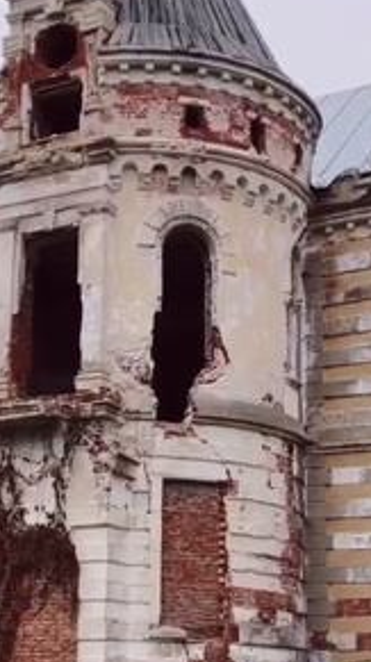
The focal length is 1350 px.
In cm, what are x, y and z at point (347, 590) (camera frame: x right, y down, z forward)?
(283, 454, 2356)

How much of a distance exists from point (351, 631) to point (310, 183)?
27.7ft

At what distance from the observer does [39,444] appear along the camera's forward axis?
21.4 meters

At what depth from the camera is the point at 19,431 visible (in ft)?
71.1

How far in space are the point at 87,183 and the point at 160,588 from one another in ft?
22.5

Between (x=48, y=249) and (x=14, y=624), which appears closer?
(x=14, y=624)

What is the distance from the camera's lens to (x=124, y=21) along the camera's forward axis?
24124 millimetres

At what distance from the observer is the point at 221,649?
21080 mm

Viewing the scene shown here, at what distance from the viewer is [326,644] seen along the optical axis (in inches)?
922

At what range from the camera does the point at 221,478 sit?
21851 millimetres

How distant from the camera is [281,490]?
22.7 m

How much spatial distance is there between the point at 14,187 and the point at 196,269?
4.78 meters

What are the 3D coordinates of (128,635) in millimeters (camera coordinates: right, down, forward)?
(-864, 4657, 20367)

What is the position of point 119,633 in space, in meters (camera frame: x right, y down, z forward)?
(-1.00, 4.60, 20.27)

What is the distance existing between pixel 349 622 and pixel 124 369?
6.07m

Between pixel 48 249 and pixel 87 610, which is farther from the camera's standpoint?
pixel 48 249

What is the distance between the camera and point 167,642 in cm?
2064

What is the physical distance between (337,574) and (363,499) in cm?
140

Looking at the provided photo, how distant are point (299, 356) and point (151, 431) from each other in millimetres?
4115

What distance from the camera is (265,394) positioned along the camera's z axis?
2290cm
